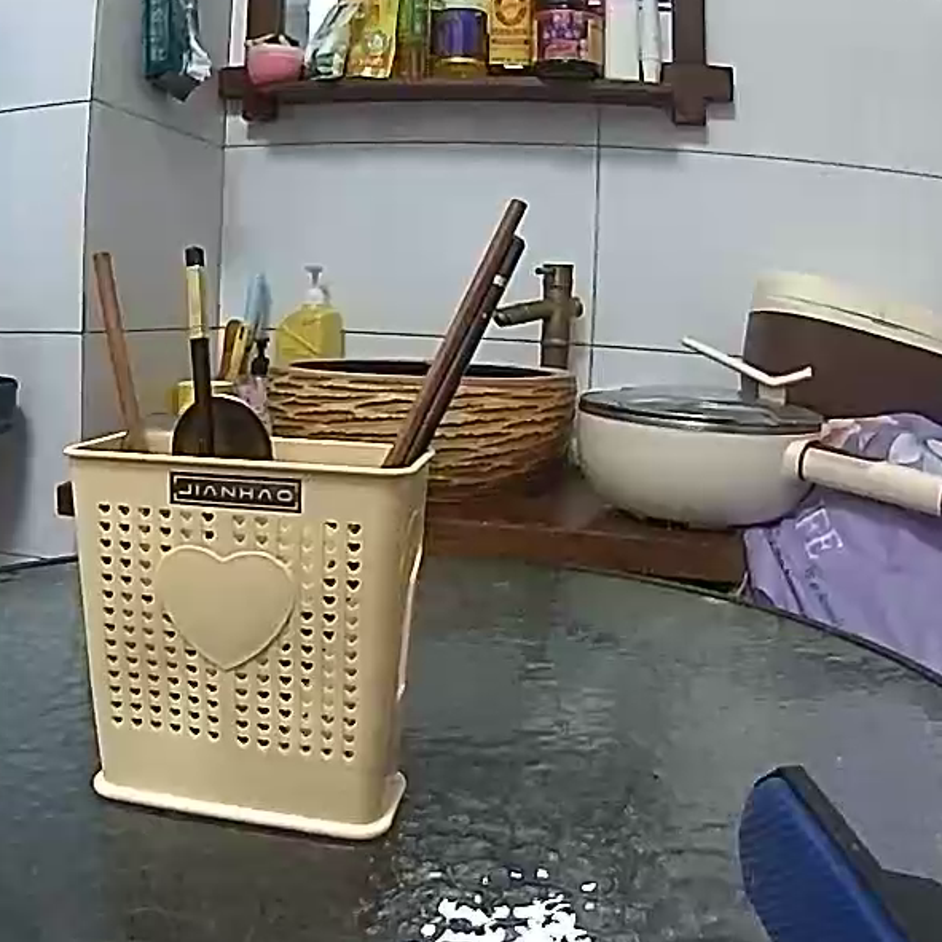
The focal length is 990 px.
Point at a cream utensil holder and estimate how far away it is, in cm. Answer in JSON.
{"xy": [244, 595], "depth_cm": 38.1}
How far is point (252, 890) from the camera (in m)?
0.35
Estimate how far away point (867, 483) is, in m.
0.87
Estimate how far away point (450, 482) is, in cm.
109.7
